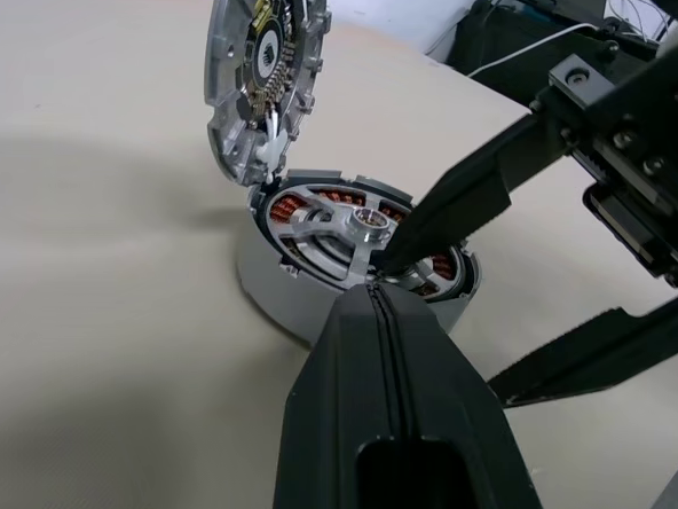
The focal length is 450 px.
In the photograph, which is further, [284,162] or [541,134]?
[284,162]

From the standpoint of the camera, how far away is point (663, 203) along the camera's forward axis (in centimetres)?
12.0

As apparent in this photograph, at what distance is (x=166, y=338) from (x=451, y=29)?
3.445 feet

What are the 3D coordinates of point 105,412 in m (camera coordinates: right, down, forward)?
(-0.059, 0.040, 0.112)

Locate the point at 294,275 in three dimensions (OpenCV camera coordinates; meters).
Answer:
(-0.014, 0.007, 0.146)

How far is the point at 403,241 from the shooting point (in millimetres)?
157

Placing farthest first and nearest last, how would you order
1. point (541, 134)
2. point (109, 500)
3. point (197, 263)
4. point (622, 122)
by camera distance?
point (197, 263)
point (541, 134)
point (622, 122)
point (109, 500)

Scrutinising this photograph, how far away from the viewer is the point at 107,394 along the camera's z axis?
116mm

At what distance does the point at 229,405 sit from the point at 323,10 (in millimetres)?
157

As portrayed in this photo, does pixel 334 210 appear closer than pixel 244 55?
No

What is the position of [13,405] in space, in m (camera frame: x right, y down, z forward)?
(-0.079, 0.037, 0.106)

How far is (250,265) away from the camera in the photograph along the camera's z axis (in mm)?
161

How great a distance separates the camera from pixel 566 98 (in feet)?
0.439

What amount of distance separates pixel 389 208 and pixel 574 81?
0.306ft

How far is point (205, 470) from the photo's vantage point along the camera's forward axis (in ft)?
0.353

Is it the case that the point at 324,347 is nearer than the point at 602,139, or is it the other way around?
the point at 324,347

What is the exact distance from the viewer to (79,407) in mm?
111

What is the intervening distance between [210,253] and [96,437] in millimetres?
85

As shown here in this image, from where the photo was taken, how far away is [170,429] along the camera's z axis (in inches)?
4.46

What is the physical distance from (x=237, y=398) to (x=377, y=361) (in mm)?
74

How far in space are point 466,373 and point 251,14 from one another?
119mm

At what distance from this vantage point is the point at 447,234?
0.515ft

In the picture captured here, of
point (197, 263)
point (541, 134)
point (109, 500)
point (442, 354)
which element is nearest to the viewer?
point (442, 354)
